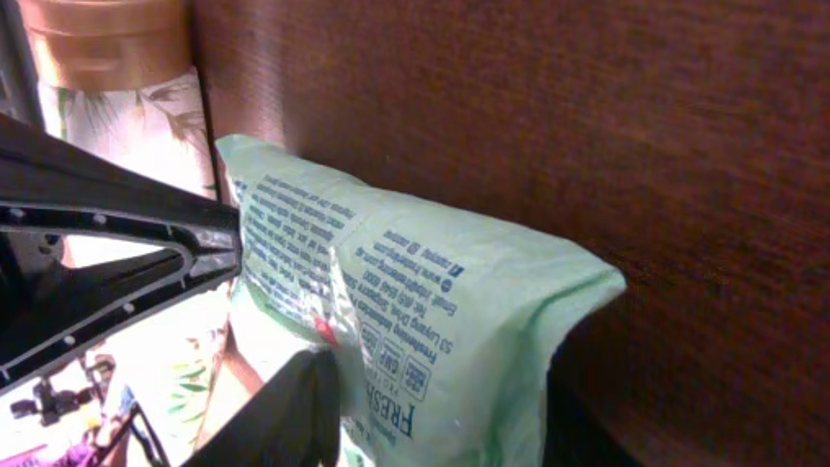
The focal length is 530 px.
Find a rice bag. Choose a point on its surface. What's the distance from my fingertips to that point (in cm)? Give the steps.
Where the fingertips would meet: at (409, 381), depth ≈ 9.5 cm
Rice bag: at (441, 293), depth ≈ 7.9 cm
Ahead = object depth − fingertip depth = 7.9 − 9.5 = -1.6 cm
Right of the fingertips ≈ 0.5 cm
Down from the fingertips ≈ -1.9 cm
Total distance = √(ahead² + right² + down²) = √((-1.6)² + 0.5² + (-1.9)²) = 2.5 cm
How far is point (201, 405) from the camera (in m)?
0.242
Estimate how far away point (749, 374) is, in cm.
6.5
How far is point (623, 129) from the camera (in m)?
0.070
